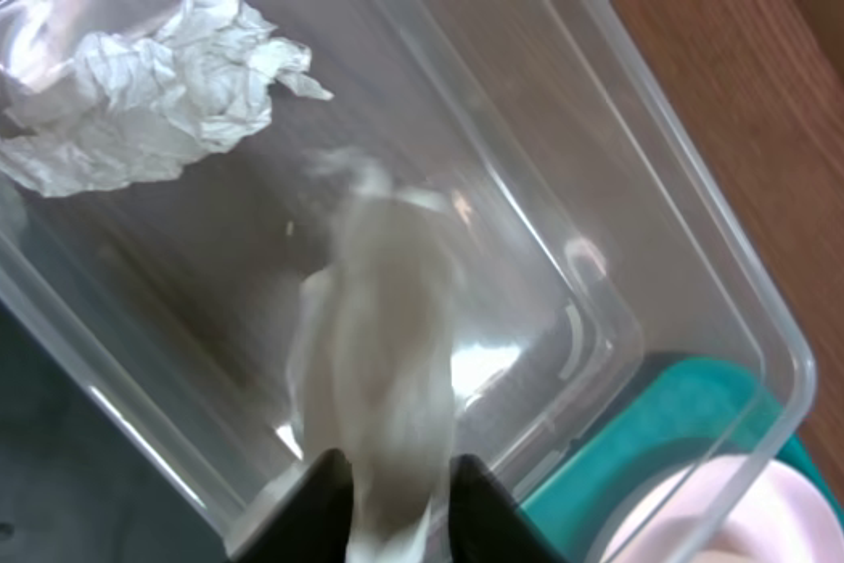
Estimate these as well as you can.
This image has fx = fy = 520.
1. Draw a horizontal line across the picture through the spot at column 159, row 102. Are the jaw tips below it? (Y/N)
Y.
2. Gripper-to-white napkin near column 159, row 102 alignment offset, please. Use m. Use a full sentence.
To line the gripper up with the white napkin near column 159, row 102, it should move 0.088 m left and 0.051 m up.
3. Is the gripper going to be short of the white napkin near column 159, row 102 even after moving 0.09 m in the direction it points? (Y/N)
Y
